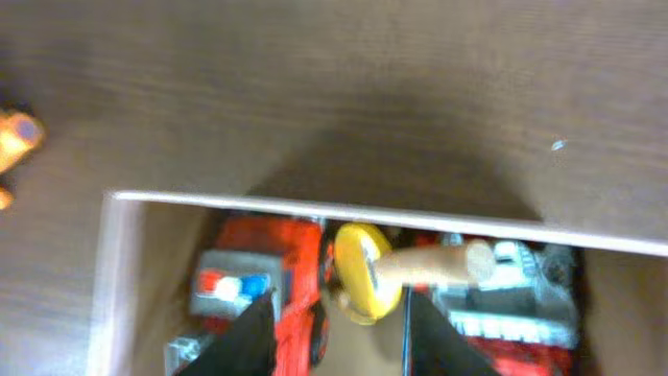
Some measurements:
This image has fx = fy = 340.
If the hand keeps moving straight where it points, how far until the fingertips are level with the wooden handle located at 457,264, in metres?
That'd be 0.023 m.
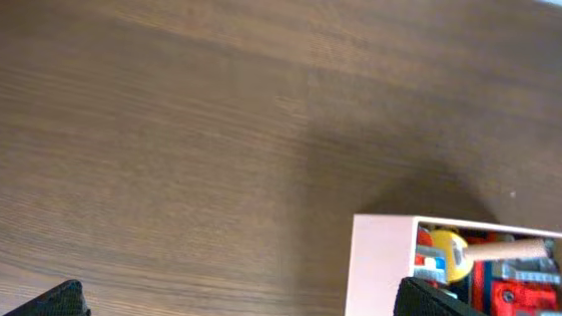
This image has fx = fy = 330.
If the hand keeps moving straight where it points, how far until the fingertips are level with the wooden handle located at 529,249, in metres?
That'd be 0.152 m.
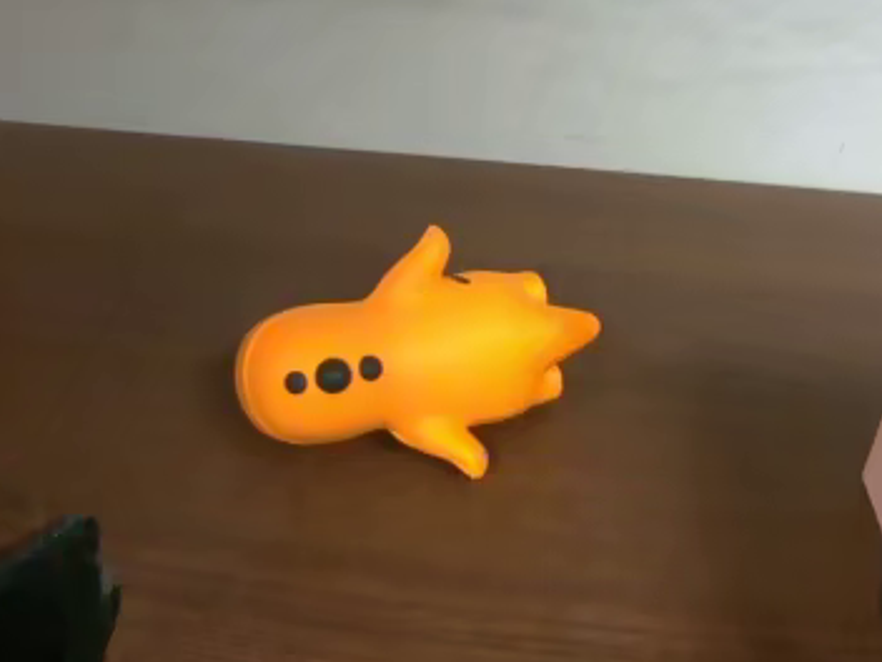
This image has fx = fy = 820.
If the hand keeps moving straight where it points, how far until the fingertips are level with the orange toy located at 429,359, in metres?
That'd be 0.204 m.
